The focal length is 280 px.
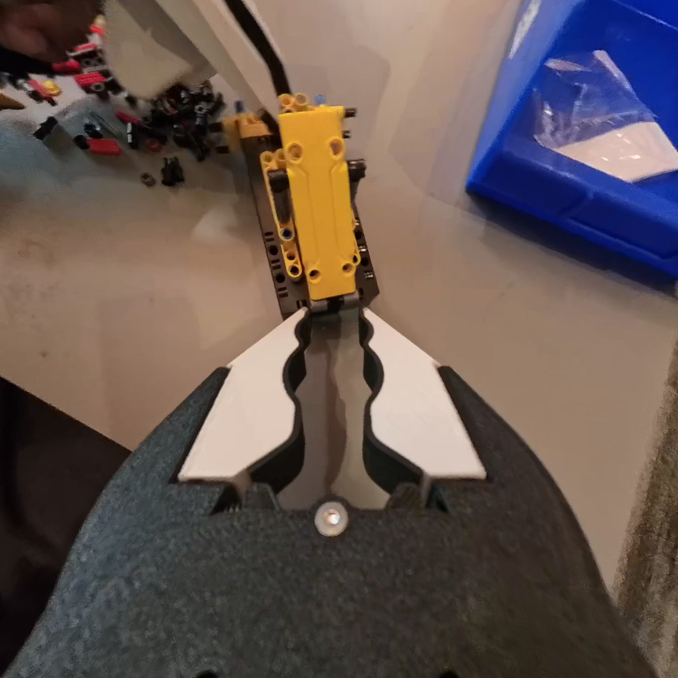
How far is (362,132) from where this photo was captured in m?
0.210

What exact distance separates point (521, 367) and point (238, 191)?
0.220 m

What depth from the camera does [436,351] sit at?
183mm

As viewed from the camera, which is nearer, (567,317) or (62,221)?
(62,221)

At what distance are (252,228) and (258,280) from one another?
0.119 feet

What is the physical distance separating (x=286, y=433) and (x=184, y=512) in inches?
1.01

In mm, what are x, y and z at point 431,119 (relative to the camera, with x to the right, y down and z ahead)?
(71, -169, 219)

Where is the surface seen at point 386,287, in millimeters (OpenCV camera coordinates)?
(31, -34, 188)

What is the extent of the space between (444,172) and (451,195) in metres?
0.019

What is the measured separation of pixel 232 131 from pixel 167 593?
0.673ft

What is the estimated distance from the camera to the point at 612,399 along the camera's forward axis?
0.191 meters

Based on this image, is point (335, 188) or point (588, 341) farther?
point (588, 341)

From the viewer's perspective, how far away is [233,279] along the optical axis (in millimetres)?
177

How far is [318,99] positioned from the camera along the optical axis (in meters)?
0.210

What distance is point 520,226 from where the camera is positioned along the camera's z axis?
210 mm

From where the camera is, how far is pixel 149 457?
0.219ft

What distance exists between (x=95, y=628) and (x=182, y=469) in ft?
0.088

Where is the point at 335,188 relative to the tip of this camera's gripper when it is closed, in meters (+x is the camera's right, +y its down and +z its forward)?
(-0.001, -0.046, -0.039)

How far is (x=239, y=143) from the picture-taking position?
16.7cm

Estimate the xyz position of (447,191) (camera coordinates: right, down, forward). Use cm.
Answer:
(8.0, -10.8, 20.8)

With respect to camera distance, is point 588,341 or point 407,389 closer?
point 407,389

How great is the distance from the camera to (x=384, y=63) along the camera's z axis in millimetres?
224

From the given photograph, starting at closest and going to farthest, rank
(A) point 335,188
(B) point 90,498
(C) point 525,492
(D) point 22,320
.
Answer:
(C) point 525,492, (A) point 335,188, (D) point 22,320, (B) point 90,498

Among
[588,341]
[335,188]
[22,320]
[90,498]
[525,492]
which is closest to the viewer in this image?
[525,492]

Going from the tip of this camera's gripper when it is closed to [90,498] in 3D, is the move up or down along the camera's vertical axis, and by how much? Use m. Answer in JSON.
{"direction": "down", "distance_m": 0.150}

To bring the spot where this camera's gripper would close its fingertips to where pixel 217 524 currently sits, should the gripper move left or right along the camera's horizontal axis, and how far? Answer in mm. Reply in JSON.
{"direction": "left", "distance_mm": 22}

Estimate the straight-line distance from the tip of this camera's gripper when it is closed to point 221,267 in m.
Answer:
0.083
